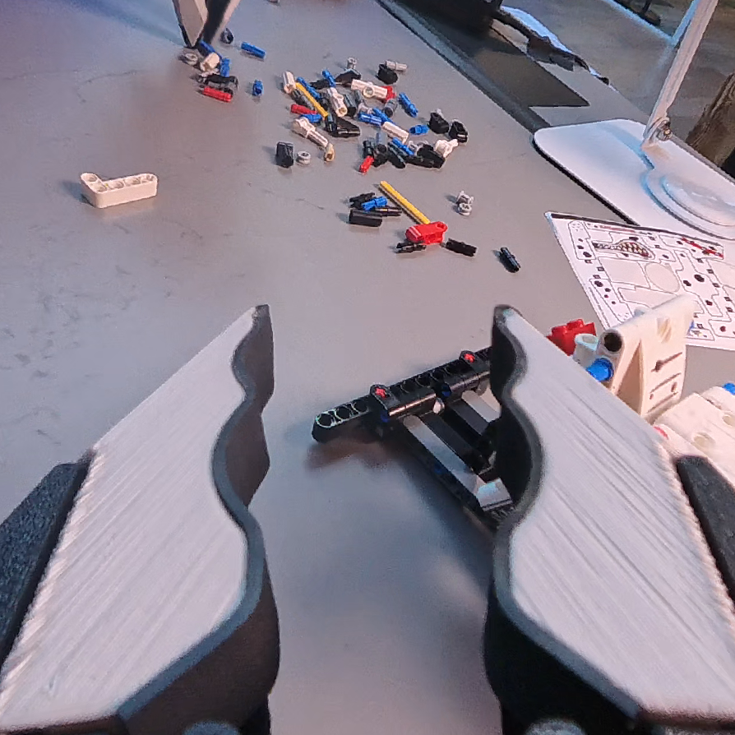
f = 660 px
Can you tell how far the surface at (513,482) is from the camera (mm)? Return JSON.
=> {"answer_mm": 106}
Say which is nearer to the lens: the surface at (598,392) or the surface at (460,702). Return JSON.
=> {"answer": "surface at (598,392)"}
How far is the surface at (460,702) to the surface at (650,367) (mm)? Return JSON.
=> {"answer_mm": 109}
From where this photo was taken, how far away is the surface at (650,367) (mm)? Return JSON.
=> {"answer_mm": 173}
From the viewpoint of this shot, is the surface at (66,631) under 160mm away? Return JSON.
=> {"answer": true}
